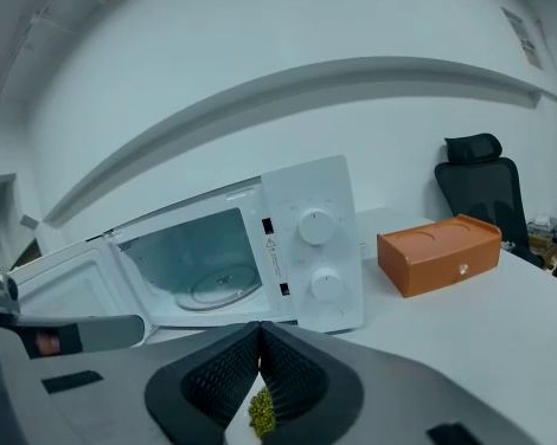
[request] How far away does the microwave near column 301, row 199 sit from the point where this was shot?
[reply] Looks like 19.7 cm.
